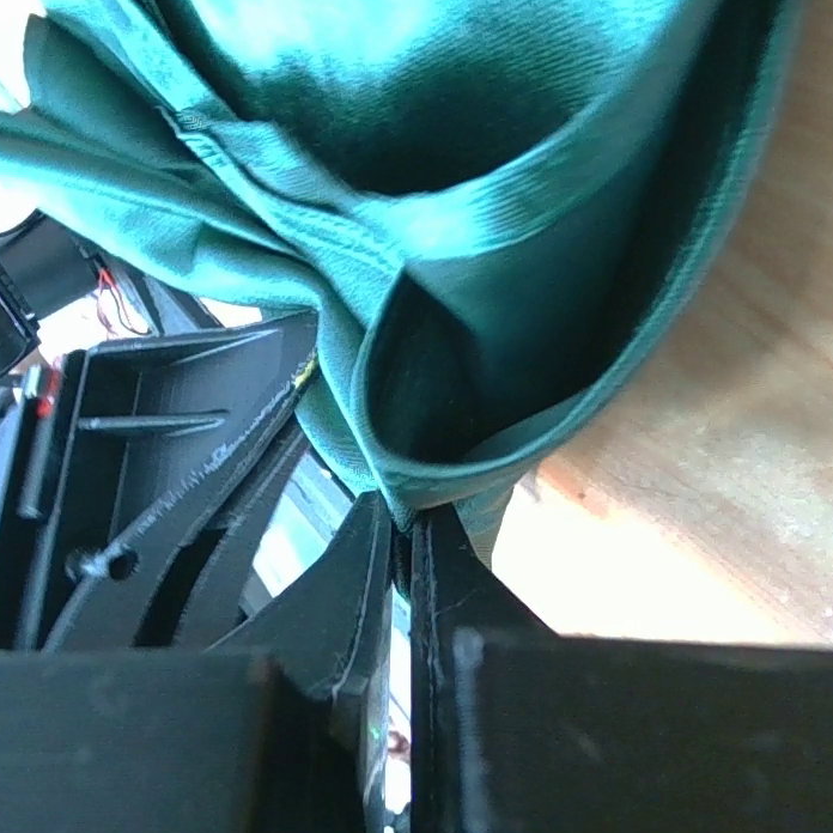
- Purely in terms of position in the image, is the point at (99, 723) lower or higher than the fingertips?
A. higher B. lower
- B
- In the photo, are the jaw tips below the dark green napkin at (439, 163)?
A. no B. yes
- B
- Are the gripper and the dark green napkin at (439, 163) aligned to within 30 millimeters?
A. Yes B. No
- B
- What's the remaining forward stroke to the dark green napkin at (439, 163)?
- 0.016 meters
